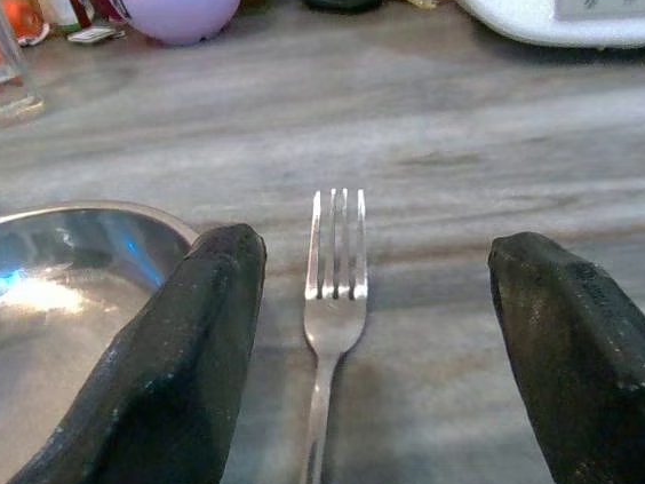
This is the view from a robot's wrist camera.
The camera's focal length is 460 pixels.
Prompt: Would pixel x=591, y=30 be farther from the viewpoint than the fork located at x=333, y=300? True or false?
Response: True.

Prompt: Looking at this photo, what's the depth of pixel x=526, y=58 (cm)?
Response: 34.1 centimeters.

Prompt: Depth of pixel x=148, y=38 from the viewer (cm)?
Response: 49.7 centimeters.

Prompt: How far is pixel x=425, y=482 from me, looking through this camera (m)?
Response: 0.117 meters.

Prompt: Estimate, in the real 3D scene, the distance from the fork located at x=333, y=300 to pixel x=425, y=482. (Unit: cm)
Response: 6.8 centimeters.

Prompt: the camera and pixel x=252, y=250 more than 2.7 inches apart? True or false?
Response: True.

